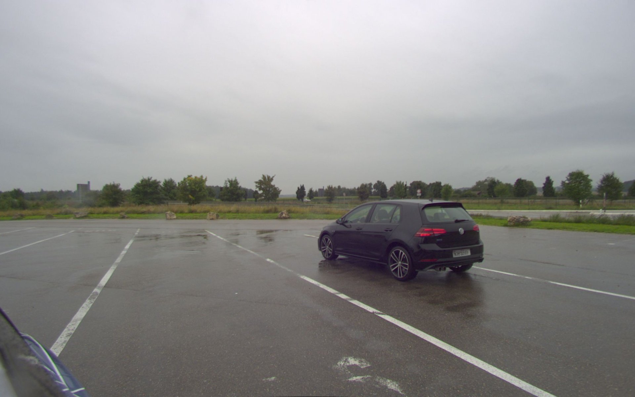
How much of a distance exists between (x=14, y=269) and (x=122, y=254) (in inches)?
102

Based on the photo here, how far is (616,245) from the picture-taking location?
349 inches

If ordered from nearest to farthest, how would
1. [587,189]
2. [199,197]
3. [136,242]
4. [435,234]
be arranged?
1. [435,234]
2. [136,242]
3. [587,189]
4. [199,197]

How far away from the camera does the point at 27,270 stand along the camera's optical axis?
7.69 meters

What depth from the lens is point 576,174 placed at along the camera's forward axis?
41.6 m

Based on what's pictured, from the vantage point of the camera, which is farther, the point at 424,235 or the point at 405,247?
the point at 405,247

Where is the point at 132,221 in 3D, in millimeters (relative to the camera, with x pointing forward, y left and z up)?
(28857, 15776, -2032)

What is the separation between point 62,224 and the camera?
2703cm

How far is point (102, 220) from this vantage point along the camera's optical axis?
31.1 meters

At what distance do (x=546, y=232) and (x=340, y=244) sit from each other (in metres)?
8.82

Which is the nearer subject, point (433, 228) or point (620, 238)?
point (433, 228)

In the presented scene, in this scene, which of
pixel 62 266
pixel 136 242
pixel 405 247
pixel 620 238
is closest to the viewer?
pixel 405 247

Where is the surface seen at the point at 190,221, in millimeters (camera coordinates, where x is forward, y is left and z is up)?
(26856, 9984, -1902)

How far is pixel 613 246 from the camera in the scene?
8926mm

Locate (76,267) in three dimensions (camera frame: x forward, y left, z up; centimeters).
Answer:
(794, 568, -164)

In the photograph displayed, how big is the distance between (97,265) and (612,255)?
41.0 ft

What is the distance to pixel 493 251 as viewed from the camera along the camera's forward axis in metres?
5.59

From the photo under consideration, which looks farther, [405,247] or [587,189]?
[587,189]

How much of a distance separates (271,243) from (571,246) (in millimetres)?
9158

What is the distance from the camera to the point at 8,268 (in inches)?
313

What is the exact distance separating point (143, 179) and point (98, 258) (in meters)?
75.0

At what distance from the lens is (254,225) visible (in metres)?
21.8

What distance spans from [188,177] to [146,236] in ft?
159
